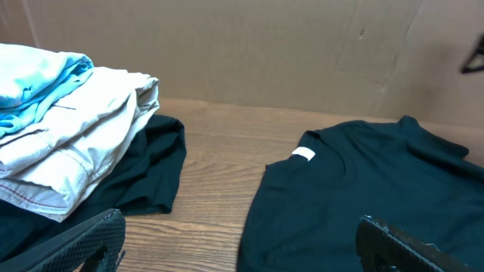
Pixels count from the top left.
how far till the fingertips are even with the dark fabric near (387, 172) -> Still 28.4 centimetres.
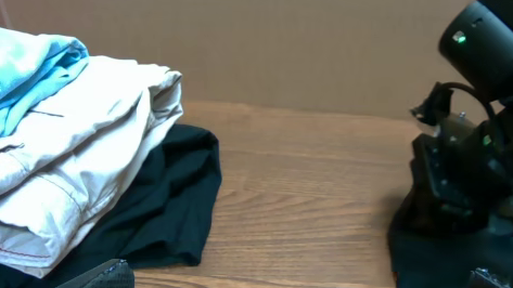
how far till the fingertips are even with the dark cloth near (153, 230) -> Still 17.4 centimetres.
